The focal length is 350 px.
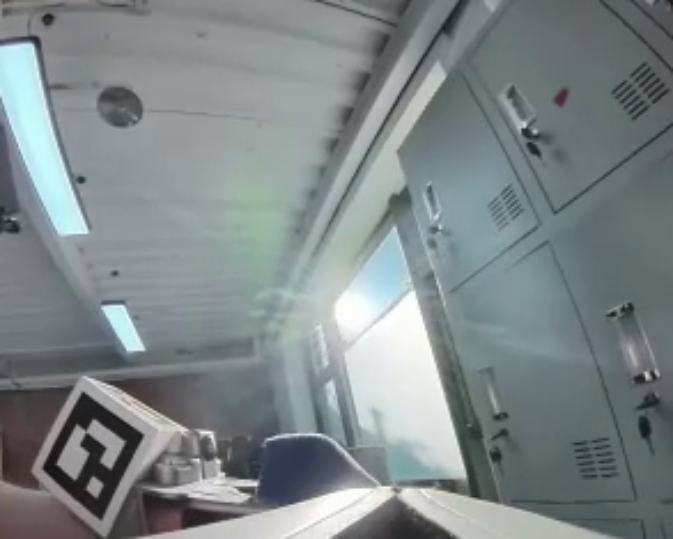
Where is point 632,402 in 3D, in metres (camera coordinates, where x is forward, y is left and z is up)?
(0.334, -0.392, -0.167)

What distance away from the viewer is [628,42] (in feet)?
1.17

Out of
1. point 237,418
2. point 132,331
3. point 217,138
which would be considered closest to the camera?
point 217,138

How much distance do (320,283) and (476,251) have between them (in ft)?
9.15

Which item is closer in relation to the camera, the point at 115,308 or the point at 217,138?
the point at 217,138

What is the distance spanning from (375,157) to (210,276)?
2.06 metres

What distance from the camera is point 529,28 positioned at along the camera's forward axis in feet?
1.73

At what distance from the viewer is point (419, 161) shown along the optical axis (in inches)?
33.69

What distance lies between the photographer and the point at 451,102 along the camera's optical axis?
0.74 meters

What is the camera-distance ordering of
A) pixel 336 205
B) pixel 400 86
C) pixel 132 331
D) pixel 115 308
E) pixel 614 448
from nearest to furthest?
1. pixel 614 448
2. pixel 400 86
3. pixel 336 205
4. pixel 115 308
5. pixel 132 331

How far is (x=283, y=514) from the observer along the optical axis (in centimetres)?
8.2

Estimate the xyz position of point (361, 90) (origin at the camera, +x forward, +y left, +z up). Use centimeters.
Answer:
(198.3, -12.0, 105.2)

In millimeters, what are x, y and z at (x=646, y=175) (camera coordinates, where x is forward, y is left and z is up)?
(344, -391, 142)

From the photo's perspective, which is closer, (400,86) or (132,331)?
(400,86)

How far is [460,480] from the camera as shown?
1.78 m

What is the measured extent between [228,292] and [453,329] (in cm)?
327.2

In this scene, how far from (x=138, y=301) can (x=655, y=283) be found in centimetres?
400.5

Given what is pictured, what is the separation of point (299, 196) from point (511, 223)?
7.386ft

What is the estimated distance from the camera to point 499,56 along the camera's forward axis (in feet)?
1.97

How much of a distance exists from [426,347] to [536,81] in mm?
1874

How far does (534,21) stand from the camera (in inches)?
20.33

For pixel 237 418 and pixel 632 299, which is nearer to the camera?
pixel 632 299

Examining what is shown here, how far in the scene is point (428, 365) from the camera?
213.6 centimetres
